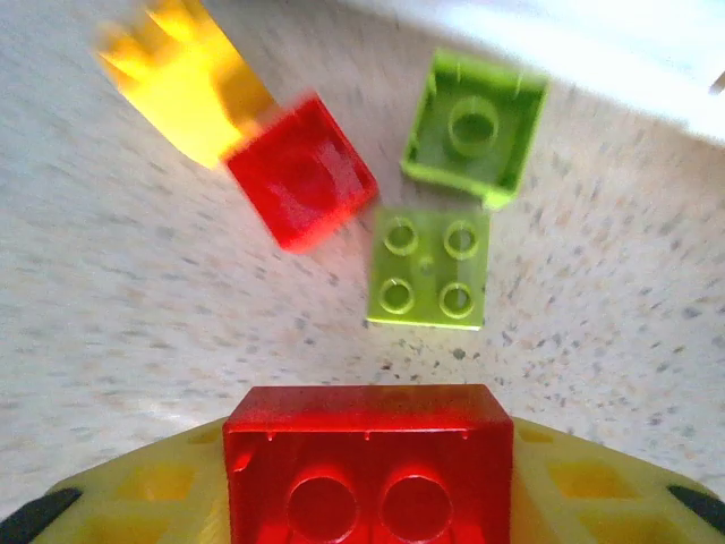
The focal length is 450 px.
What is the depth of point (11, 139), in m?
0.152
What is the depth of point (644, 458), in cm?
13.5
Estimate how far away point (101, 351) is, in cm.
15.0
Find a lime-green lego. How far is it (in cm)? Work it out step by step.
Location: (474, 127)
Edge pixels: (456, 187), (494, 64)
Apparent size = √((494 − 456)² + (187 − 64)²) = 129 px
Real size ≈ 3.3 cm
Distance from the camera = focal length × real size ÷ apparent size = 450 × 3.3 ÷ 129 = 11.5 cm
